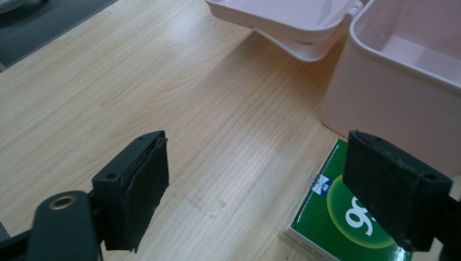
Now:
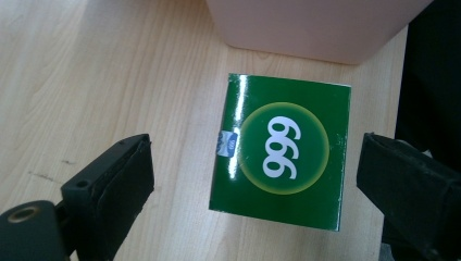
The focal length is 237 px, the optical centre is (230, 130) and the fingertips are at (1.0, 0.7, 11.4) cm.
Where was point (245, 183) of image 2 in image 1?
[327, 219]
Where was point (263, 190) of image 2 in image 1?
[340, 232]
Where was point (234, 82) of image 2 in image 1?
[339, 145]
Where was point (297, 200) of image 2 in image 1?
[367, 254]
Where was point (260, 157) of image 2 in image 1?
[345, 206]
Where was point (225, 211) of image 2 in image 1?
[303, 235]
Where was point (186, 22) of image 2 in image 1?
[295, 94]
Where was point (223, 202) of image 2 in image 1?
[304, 227]
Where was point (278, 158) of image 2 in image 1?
[360, 213]
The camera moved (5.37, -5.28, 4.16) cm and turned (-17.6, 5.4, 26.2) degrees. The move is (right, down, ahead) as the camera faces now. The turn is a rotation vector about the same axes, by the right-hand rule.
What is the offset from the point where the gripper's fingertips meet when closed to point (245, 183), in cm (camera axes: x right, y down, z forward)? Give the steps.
Same point in image 1: (327, 219)
Lens distortion: small
Corrected for the turn = (327, 219) rotated by (17.6, -5.4, -26.2) degrees = (311, 101)
Shift in y = 101 − 183 = -82 px
Pixels from centre = 101 − 130 = -29 px
Depth = (focal length × move down − pixels from centre × move ahead) ÷ shift = (237 × (-5.28) − (-29) × 4.16) ÷ (-82) = (-1251.36 − (-120.64)) ÷ (-82) = -1130.72 ÷ (-82) = 13.8 cm
Right of the camera = (x − centre x) × depth ÷ focal length = (245 − 230) × 13.8 ÷ 237 = 0.9 cm
Down from the camera = (y − centre y) × depth ÷ focal length = (183 − 130) × 13.8 ÷ 237 = 3.1 cm
From the fingertips = (right, down, depth) − fingertips = (0.9, 3.1, 13.8) − (1.0, 0.7, 11.4) = (-0.1, 2.4, 2.4) cm
Is that point where the fingertips would close? no
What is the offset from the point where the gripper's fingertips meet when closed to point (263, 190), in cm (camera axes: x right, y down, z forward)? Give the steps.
Same point in image 1: (340, 232)
Lens distortion: small
Corrected for the turn = (340, 232) rotated by (17.6, -5.4, -26.2) degrees = (325, 106)
Shift in y = 106 − 190 = -84 px
Pixels from centre = 106 − 130 = -24 px
Depth = (focal length × move down − pixels from centre × move ahead) ÷ shift = (237 × (-5.28) − (-24) × 4.16) ÷ (-84) = (-1251.36 − (-99.84)) ÷ (-84) = -1151.52 ÷ (-84) = 13.7 cm
Right of the camera = (x − centre x) × depth ÷ focal length = (263 − 230) × 13.7 ÷ 237 = 1.9 cm
Down from the camera = (y − centre y) × depth ÷ focal length = (190 − 130) × 13.7 ÷ 237 = 3.5 cm
From the fingertips = (right, down, depth) − fingertips = (1.9, 3.5, 13.7) − (1.0, 0.7, 11.4) = (0.9, 2.8, 2.3) cm
Is that point where the fingertips would close? no
